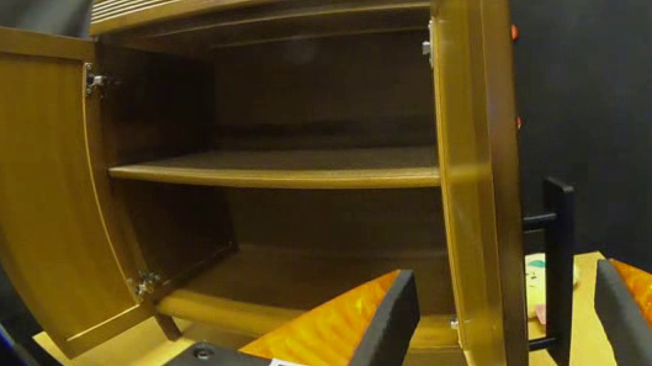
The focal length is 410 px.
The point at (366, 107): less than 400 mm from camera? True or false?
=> false
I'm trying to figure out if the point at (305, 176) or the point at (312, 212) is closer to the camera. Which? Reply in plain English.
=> It's the point at (305, 176).
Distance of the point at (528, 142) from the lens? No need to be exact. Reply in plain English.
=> Maybe 847 mm.
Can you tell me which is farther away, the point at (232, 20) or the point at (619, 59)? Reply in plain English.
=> The point at (619, 59) is farther.
